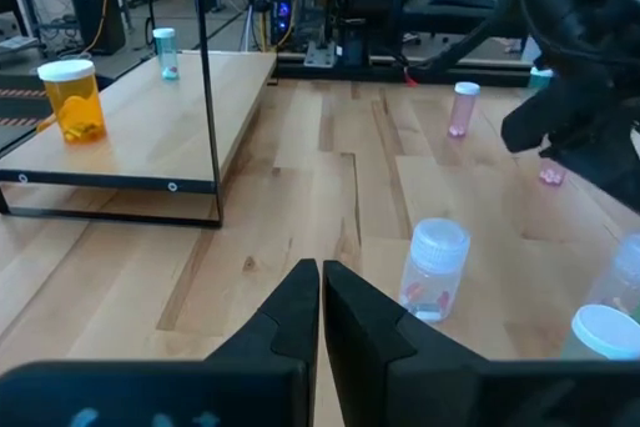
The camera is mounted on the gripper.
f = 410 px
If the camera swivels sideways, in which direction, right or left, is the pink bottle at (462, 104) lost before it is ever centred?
left
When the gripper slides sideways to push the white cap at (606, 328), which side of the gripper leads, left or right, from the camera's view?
right
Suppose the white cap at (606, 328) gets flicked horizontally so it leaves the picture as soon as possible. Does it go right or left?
right
